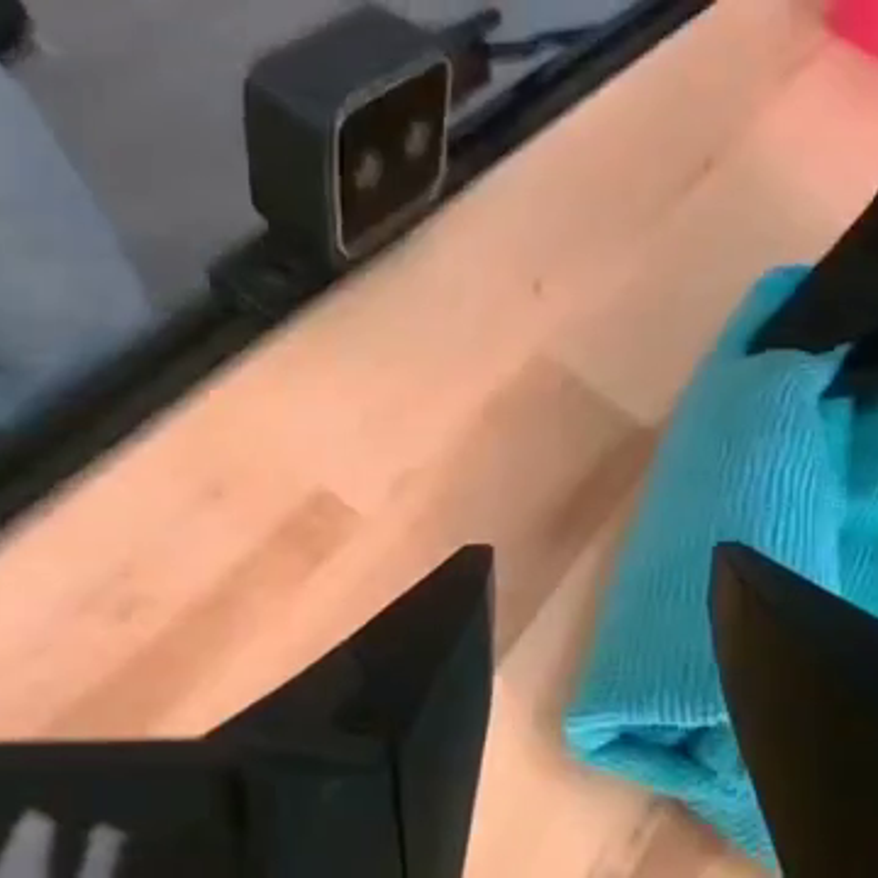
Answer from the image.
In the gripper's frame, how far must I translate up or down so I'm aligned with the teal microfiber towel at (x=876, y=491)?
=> Down by 2.6 centimeters
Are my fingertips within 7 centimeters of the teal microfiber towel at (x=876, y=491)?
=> No
